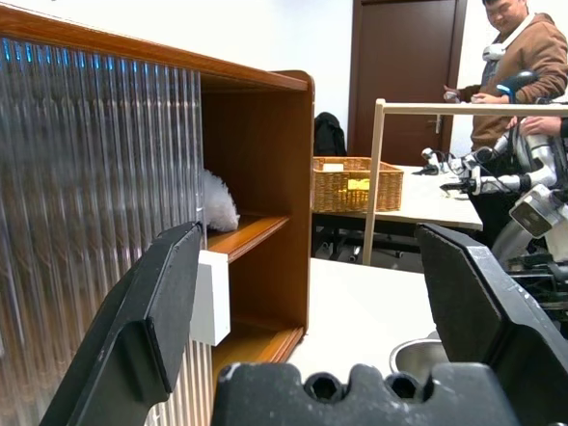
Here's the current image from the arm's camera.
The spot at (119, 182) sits 0.206 m from the camera.
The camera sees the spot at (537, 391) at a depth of 0.068 m.
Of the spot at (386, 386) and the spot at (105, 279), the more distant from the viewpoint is the spot at (105, 279).
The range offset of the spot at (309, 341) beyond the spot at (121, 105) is 0.357 m.
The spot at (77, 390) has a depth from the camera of 0.061 m.
